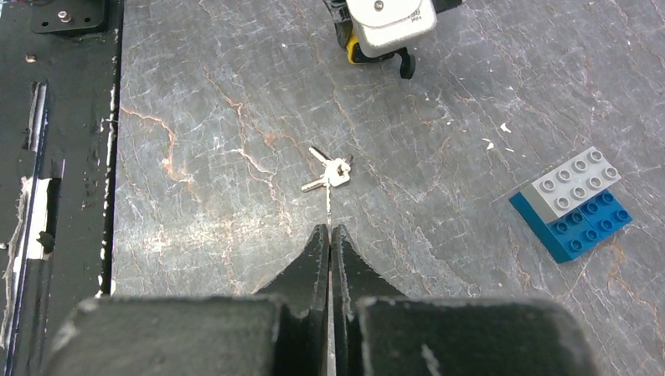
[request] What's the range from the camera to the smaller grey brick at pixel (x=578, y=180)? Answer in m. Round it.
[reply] 0.27 metres
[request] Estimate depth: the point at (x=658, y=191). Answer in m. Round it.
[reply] 0.31 metres
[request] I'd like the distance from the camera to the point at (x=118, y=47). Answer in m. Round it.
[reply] 0.36 metres
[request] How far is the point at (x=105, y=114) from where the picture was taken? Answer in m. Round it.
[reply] 0.33 metres
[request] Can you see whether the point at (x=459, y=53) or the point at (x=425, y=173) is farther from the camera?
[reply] the point at (x=459, y=53)
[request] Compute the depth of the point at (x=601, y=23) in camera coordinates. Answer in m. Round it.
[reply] 0.38 metres
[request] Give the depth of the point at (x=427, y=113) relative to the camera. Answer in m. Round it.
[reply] 0.34 metres
